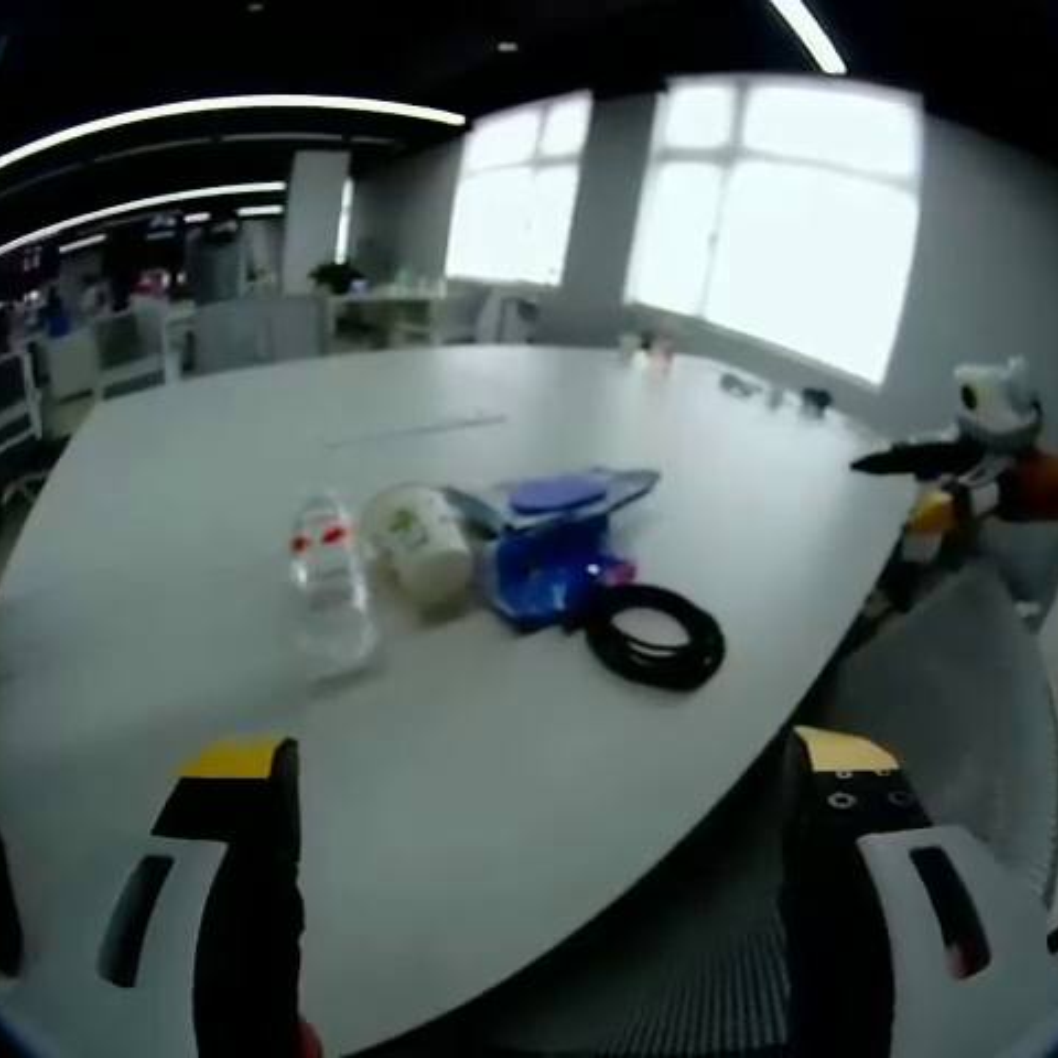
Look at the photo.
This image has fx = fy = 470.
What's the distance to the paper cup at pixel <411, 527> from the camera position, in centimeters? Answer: 32.7 cm.
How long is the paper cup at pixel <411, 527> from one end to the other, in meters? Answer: 0.098 m.
